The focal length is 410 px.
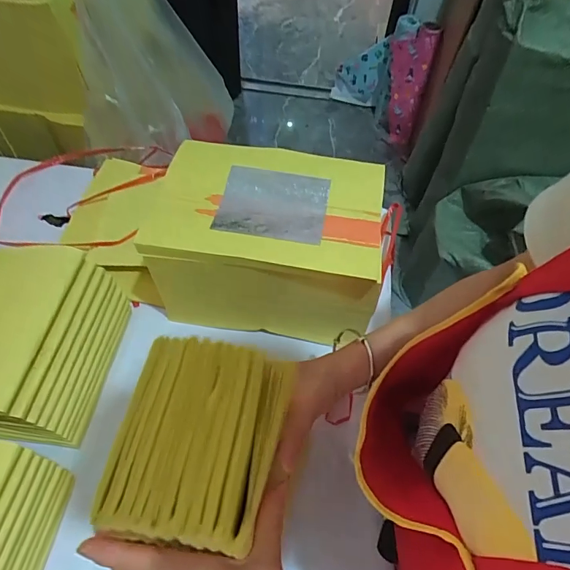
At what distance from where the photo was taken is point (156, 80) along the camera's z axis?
68.3 cm

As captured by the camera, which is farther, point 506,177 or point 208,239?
point 506,177

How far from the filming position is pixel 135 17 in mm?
650

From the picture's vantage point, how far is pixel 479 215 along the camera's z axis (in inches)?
57.20

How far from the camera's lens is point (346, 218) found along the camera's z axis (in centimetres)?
41.1

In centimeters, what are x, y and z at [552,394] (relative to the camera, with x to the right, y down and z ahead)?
(11.2, 4.6, 17.3)

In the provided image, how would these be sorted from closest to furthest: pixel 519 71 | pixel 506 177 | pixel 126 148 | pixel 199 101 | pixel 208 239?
pixel 208 239 → pixel 126 148 → pixel 199 101 → pixel 519 71 → pixel 506 177

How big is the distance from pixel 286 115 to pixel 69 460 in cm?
235.8

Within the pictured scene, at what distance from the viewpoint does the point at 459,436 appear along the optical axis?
0.204m

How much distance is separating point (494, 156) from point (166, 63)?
103.3cm

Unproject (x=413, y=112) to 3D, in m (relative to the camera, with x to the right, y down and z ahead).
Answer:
(0.634, -0.850, 2.034)

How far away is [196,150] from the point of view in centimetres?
45.8

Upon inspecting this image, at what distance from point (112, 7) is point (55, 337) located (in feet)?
1.700

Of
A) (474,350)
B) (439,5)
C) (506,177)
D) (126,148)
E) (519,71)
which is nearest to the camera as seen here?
(474,350)

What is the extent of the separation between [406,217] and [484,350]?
5.763 feet

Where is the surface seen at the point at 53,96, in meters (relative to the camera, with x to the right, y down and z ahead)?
(-0.340, -0.277, 0.609)

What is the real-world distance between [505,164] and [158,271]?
128.0 cm

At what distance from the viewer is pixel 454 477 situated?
200mm

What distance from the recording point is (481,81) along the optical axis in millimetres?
1182

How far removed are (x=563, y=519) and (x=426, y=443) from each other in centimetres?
8.5

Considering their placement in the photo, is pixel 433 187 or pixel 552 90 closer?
pixel 552 90

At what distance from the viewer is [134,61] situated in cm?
64.4
